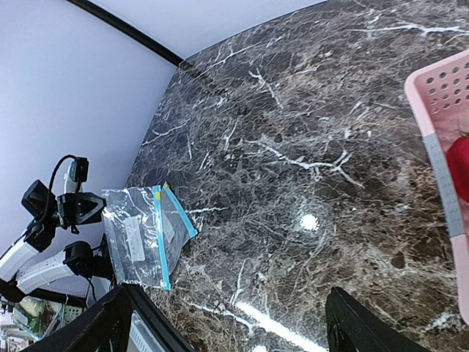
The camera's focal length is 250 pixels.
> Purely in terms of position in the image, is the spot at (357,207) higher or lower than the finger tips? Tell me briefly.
The spot at (357,207) is higher in the image.
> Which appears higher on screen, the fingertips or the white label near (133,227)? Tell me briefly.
In the picture, the white label near (133,227) appears higher than the fingertips.
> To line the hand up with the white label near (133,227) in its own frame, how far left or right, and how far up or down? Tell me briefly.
It's 179 millimeters to the left and 189 millimeters down.
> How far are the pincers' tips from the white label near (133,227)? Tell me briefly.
393 millimeters in a straight line.
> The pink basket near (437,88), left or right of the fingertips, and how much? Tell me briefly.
My estimate is 194 millimeters to the right.
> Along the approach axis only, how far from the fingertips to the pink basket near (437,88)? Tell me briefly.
Estimated 125 millimeters.
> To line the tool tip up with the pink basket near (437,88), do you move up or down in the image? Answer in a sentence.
Shift up, then it points at the pink basket near (437,88).
